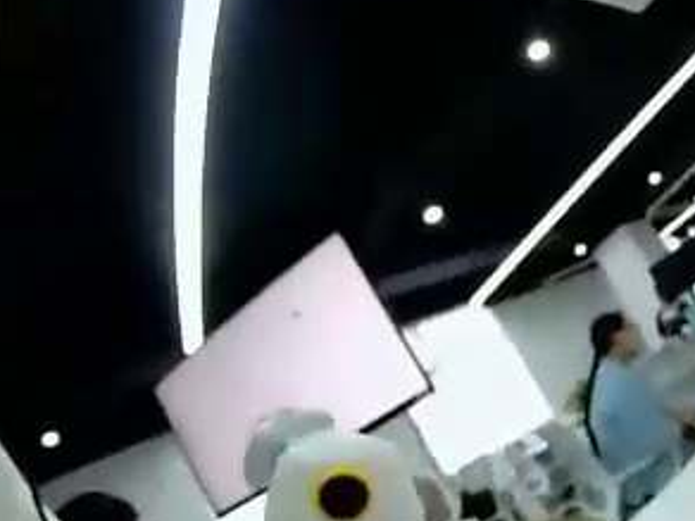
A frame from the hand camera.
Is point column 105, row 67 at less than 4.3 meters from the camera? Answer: yep
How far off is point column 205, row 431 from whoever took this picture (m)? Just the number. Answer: 1.053
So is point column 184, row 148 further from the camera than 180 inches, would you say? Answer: nope
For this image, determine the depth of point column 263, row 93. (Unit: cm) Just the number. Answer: 242.6
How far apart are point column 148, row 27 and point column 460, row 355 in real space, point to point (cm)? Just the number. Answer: 481.8
